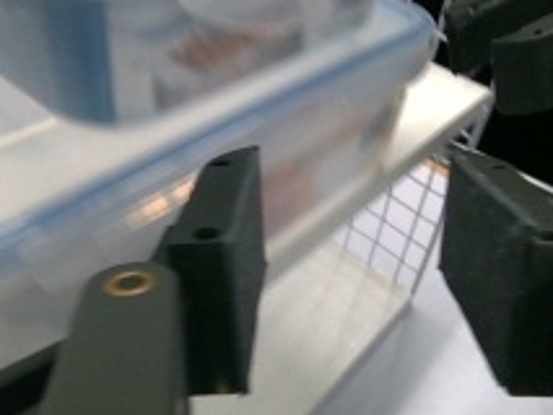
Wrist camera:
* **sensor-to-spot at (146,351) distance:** 6 cm
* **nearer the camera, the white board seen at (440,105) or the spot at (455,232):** the spot at (455,232)
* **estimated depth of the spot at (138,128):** 14 cm
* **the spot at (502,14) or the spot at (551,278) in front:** the spot at (551,278)
